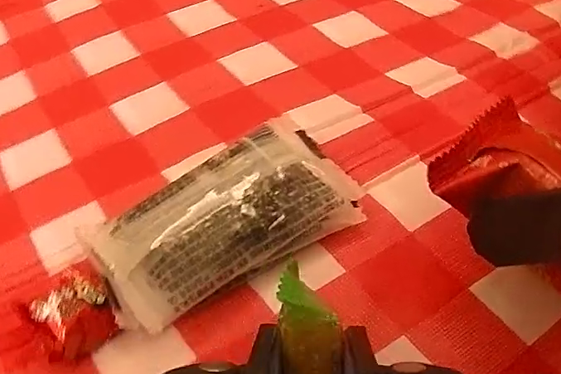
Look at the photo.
A gripper closing on the packet at x=269, y=197 needs an opening of about 38 mm.
